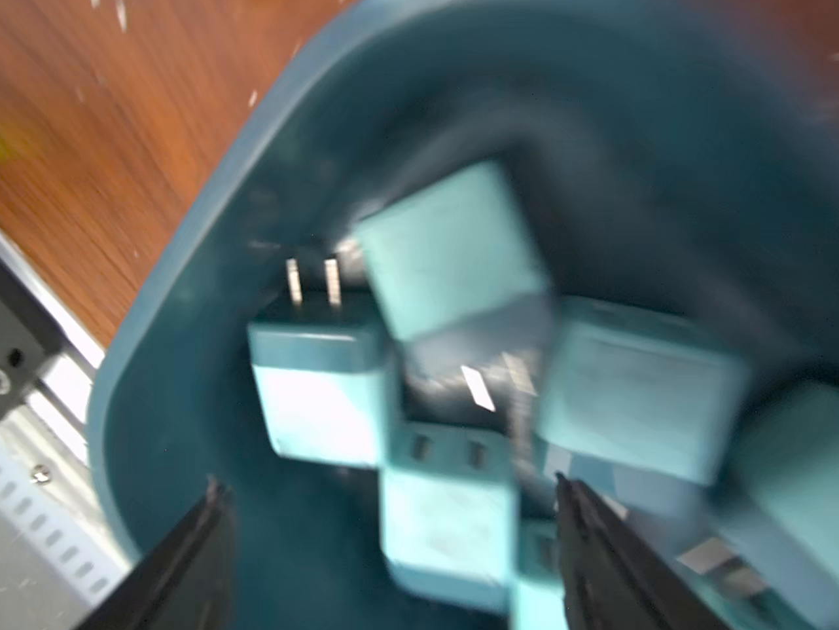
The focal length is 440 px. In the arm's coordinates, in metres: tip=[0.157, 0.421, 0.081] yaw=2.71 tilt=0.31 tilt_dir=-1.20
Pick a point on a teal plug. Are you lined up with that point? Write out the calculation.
Teal plug: at (321, 353)
Spot straight below the gripper: (415, 385)
Error right in the image ~ -0.023 m
Error up in the image ~ 0.019 m
Image right, in the arm's axes = (cos(yaw), sin(yaw)) = (cos(2.71), sin(2.71)) = (-0.908, 0.418)
Image up, in the arm's axes = (-sin(yaw), cos(yaw)) = (-0.418, -0.908)
Move = error right * image right + error up * image up = -0.023 * (-0.908, 0.418) + 0.019 * (-0.418, -0.908) = (0.013, -0.027) m
Goal = tip + move = (0.157, 0.421) + (0.013, -0.027) = (0.170, 0.394) m
Length of the move = sqrt(0.013**2 + (-0.027)**2) = 0.030 m
Lined up (within 0.02 m)? 0.030 >= 0.02, so no
